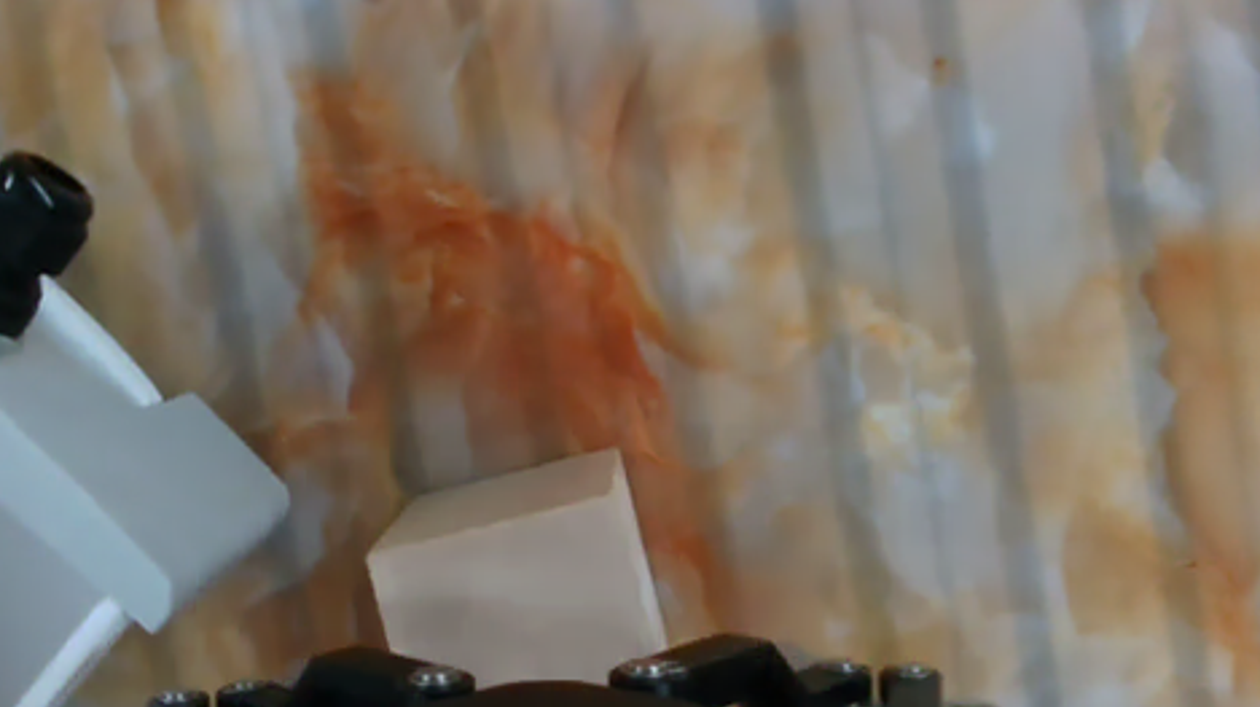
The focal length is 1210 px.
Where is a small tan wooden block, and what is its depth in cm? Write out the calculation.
Pixel: (514, 581)
Edge pixels: (385, 621), (643, 555)
Apparent size = √((643 - 385)² + (621 - 555)²) = 266 px
Real size ≈ 6.0 cm
Depth = focal length × real size / apparent size = 1210 × 6.0 / 266 = 27.3 cm
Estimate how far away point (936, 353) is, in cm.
32.4
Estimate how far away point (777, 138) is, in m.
0.321
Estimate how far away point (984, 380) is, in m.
0.323
